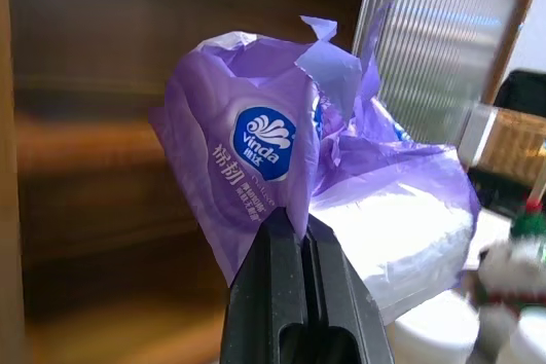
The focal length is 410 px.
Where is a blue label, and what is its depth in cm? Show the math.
Position in the image: (264, 133)
Edges: (257, 170), (268, 108)
Span in pixels = √((268 − 257)² + (170 − 108)²) = 63 px
True span ≈ 1.8 cm
Depth = focal length × true span ÷ span in pixels = 410 × 1.8 ÷ 63 = 11.7 cm
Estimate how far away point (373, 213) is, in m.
0.120
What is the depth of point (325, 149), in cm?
13.3
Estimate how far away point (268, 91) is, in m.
0.119
